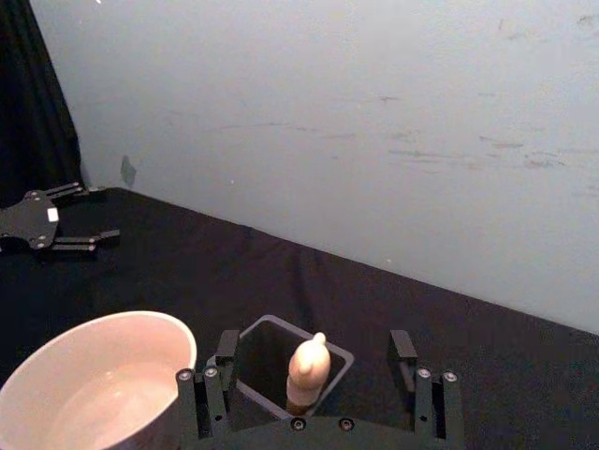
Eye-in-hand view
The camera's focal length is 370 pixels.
Estimate the distance from the camera to the spot at pixel (270, 387).
Answer: 24.0 cm
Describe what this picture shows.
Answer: A robot gripper is positioned over a dark, open square container with a pale, rounded object in it, next to a light pink bowl on a black cloth, with another gripper at the left and a scuffed grey wall behind.
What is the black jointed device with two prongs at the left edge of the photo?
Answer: It is a robot gripper.
camera to the spot at pixel (551, 120) distance pls
Answer: 33.0 cm
Less than 9.9 cm between the lens and the spot located at (308, 369)?
Answer: No
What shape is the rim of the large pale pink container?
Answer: Its rim is round.
is the spot at pixel (259, 258) more distant from the lens than the spot at pixel (410, 67)
Answer: Yes
